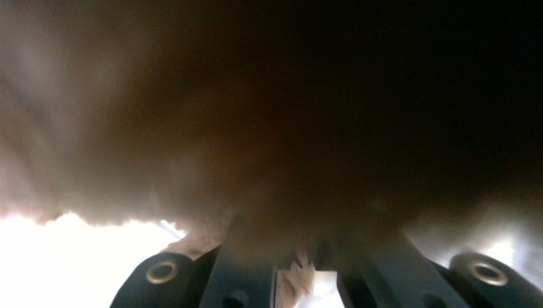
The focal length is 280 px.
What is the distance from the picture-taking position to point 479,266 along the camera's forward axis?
0.055 metres

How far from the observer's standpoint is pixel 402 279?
0.174 ft

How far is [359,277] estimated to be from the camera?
0.058 meters

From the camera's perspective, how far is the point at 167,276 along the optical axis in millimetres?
55
